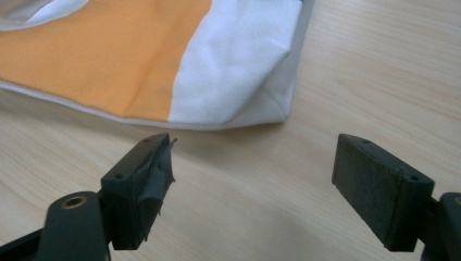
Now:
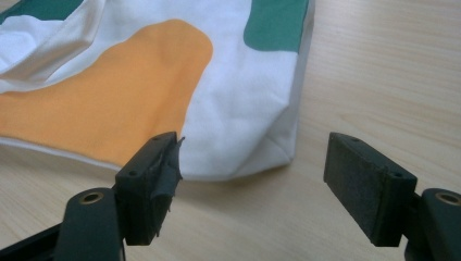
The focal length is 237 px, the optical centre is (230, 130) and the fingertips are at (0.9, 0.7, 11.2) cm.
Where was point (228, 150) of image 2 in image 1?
[224, 97]
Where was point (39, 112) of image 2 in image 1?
[21, 54]
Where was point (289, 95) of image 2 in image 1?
[291, 41]
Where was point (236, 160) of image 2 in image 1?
[231, 107]
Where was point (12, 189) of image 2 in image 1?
out of view
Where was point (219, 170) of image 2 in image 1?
[212, 117]
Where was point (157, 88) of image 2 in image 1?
[152, 38]
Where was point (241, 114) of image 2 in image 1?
[239, 61]
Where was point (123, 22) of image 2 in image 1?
out of view
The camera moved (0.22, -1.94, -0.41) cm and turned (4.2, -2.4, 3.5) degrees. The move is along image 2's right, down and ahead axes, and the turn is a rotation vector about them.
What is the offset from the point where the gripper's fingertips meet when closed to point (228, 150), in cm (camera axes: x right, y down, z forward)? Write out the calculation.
Same point in image 1: (224, 97)
Lens distortion: small
Without the rotation = (224, 97) rotated by (-4.2, 2.4, -3.5) degrees = (232, 115)
Disparity in y = 115 − 150 = -35 px
Pixels from centre = 115 − 130 = -15 px
Depth = (focal length × move down − pixels from centre × move ahead) / disparity = (237 × (-1.94) − (-15) × (-0.41)) / (-35) = (-459.78 − 6.15) / (-35) = -465.93 / (-35) = 13.3 cm
Right of the camera = (x − centre x) × depth / focal length = (228 − 230) × 13.3 / 237 = -0.1 cm
Down from the camera = (y − centre y) × depth / focal length = (150 − 130) × 13.3 / 237 = 1.1 cm
Offset = (right, down, depth) − fingertips = (-0.1, 1.1, 13.3) − (0.9, 0.7, 11.2) = (-1.0, 0.4, 2.1) cm
Between the fingers? no
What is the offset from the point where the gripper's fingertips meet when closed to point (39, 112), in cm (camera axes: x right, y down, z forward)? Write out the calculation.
Same point in image 1: (21, 54)
Lens distortion: small
Without the rotation = (21, 54) rotated by (-4.2, 2.4, -3.5) degrees = (38, 87)
Disparity in y = 87 − 112 = -25 px
Pixels from centre = 87 − 130 = -43 px
Depth = (focal length × move down − pixels from centre × move ahead) / disparity = (237 × (-1.94) − (-43) × (-0.41)) / (-25) = (-459.78 − 17.63) / (-25) = -477.41 / (-25) = 19.1 cm
Right of the camera = (x − centre x) × depth / focal length = (39 − 230) × 19.1 / 237 = -15.4 cm
Down from the camera = (y − centre y) × depth / focal length = (112 − 130) × 19.1 / 237 = -1.5 cm
Offset = (right, down, depth) − fingertips = (-15.4, -1.5, 19.1) − (0.9, 0.7, 11.2) = (-16.3, -2.2, 7.9) cm
Between the fingers? no
